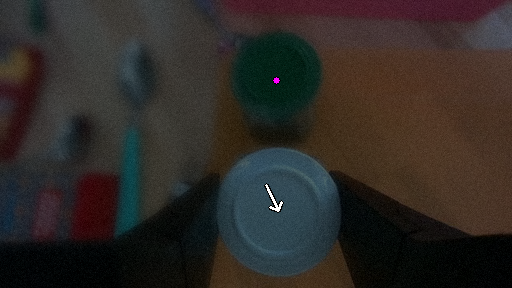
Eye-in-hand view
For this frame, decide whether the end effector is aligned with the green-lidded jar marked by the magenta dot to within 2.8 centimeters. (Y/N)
N
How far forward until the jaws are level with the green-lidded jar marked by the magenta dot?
approximately 2.9 centimeters
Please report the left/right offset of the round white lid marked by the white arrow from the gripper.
left by 0.2 centimeters
